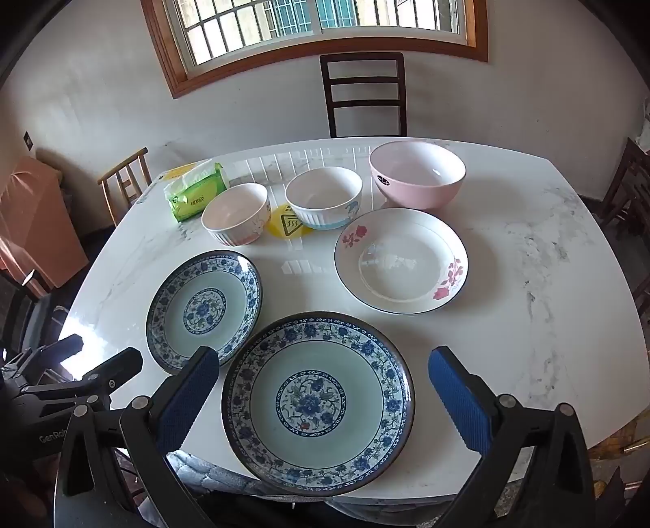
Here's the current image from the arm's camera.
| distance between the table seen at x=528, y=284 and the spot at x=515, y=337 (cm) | 9 |
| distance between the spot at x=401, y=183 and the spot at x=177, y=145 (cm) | 139 |
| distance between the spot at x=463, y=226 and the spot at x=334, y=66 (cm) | 95 |
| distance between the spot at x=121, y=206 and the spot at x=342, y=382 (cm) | 169 |
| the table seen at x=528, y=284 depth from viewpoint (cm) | 27 |
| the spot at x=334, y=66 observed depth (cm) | 80 |
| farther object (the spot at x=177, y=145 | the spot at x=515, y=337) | spot at x=177, y=145 |
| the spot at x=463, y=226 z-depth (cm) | 35 |
